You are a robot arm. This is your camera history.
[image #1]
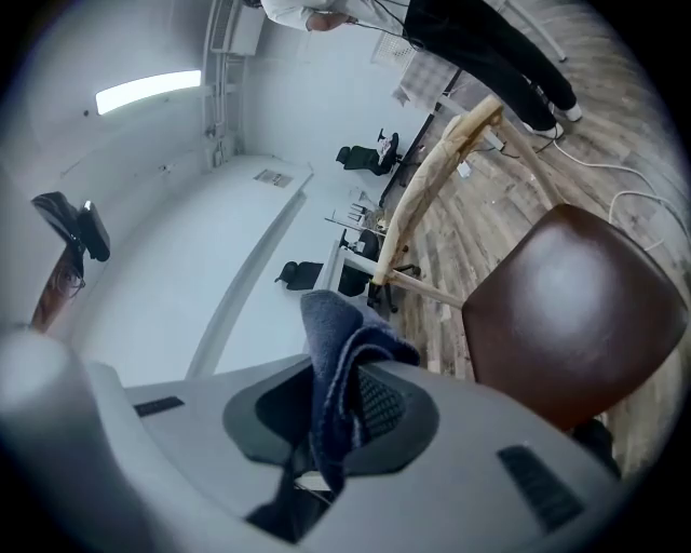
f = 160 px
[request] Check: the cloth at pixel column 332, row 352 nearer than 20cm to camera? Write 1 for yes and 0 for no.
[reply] 1
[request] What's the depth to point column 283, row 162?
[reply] 264.3cm
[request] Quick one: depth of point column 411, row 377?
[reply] 6.6cm
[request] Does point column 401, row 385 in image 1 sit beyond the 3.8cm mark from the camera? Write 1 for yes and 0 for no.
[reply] 1
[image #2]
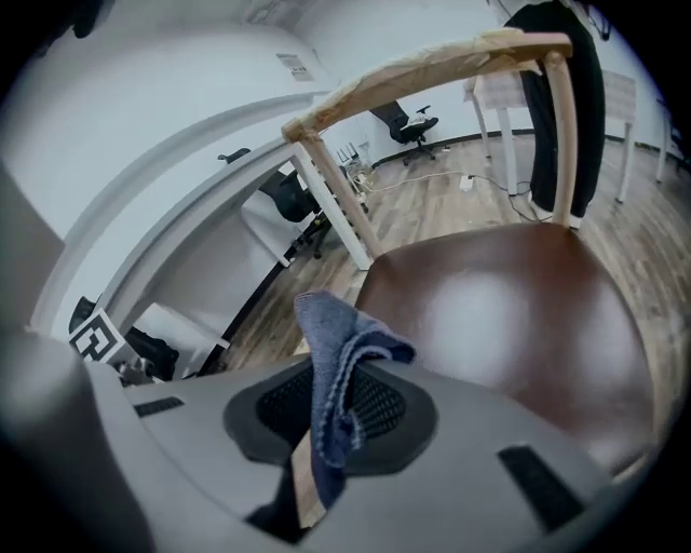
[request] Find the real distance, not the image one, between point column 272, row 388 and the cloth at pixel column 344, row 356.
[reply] 4.0cm
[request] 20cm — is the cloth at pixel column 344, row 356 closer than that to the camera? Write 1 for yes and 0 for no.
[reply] 1
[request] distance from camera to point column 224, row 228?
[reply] 114.1cm
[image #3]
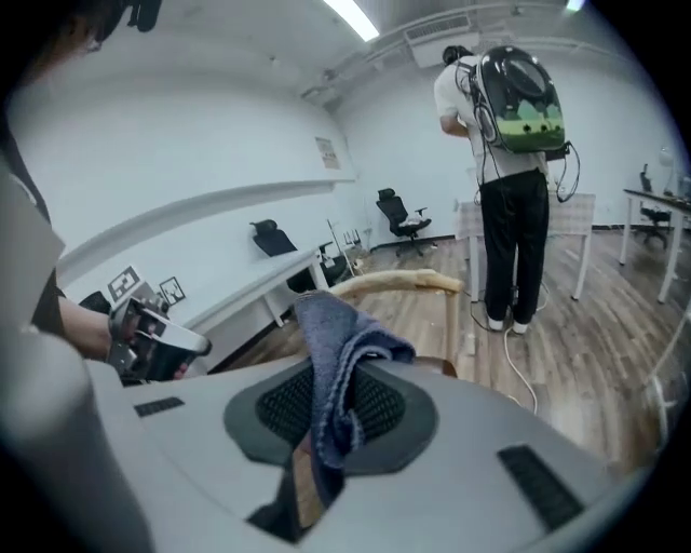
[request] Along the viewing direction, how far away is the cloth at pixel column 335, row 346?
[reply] 8.6cm
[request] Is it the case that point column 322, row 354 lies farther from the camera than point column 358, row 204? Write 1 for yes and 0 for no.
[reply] 0
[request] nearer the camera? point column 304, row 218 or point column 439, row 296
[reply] Point column 439, row 296
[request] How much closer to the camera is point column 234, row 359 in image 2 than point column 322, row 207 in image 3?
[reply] 128.7cm
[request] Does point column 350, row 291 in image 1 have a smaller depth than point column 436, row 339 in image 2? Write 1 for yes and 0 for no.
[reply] 0
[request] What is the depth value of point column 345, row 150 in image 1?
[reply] 229.1cm
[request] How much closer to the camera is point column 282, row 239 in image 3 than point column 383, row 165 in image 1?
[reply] 26.8cm
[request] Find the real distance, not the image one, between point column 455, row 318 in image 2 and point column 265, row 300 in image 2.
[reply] 140.3cm
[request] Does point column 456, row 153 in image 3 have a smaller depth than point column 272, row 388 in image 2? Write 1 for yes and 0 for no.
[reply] 0
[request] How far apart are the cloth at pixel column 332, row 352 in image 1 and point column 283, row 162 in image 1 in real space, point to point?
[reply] 351.4cm
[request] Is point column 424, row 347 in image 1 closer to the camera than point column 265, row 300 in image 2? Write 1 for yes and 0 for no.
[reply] 1
